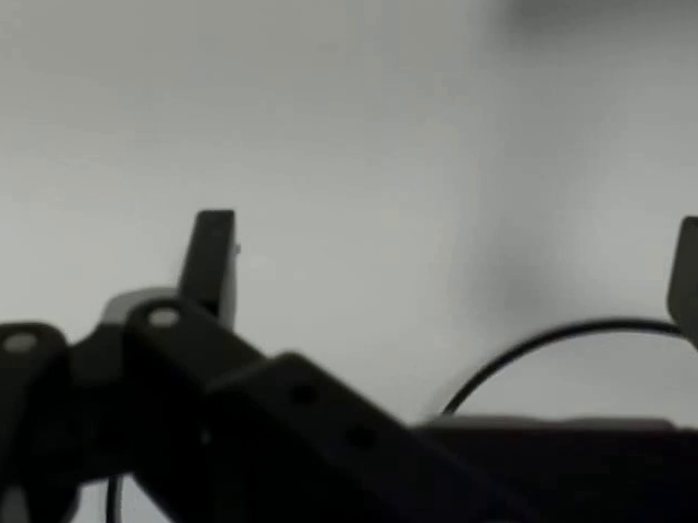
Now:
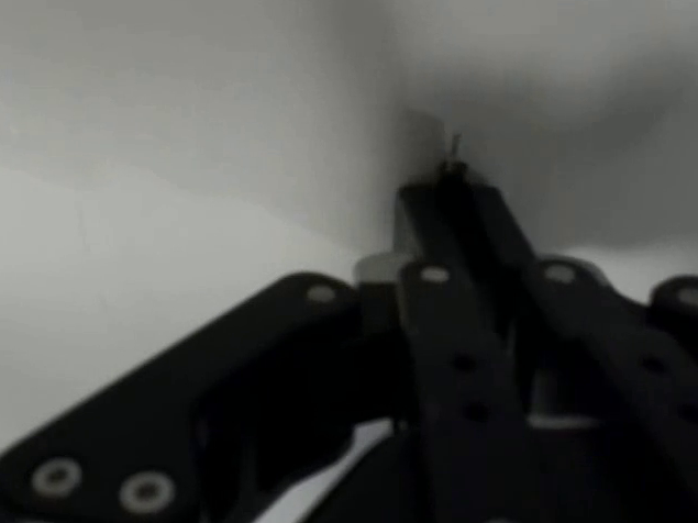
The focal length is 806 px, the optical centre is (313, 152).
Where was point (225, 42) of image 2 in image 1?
[141, 196]
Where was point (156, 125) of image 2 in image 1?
[99, 238]
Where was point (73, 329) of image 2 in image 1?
hidden
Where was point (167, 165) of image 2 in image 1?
[104, 260]
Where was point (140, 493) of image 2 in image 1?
on the gripper
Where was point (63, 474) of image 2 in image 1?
on the gripper
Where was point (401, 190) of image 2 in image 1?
moved
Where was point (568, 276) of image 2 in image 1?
on the gripper
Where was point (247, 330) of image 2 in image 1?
on the gripper
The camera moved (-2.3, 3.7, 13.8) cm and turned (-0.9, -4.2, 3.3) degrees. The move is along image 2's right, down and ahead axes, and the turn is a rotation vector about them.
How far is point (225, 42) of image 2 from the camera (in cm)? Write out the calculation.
Match in image 1: (141, 196)
Lens distortion: small
Corrected for the turn = (141, 196) rotated by (0.9, 4.2, -3.3) degrees = (204, 191)
Parallax in y = 191 - 42 = 149 px
Pixels from centre = 191 - 152 = 39 px
Depth = (focal length * move down - pixels from centre * move ahead) / parallax = (806 * 3.7 - 39 * 13.8) / 149 = (2982.2 - 538.2) / 149 = 2444 / 149 = 16.4 cm
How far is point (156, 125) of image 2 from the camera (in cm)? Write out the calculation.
Match in image 1: (99, 238)
Lens distortion: small
Corrected for the turn = (99, 238) rotated by (0.9, 4.2, -3.3) degrees = (166, 234)
Parallax in y = 234 - 125 = 109 px
Pixels from centre = 234 - 152 = 82 px
Depth = (focal length * move down - pixels from centre * move ahead) / parallax = (806 * 3.7 - 82 * 13.8) / 109 = (2982.2 - 1131.6) / 109 = 1850.6 / 109 = 17.0 cm
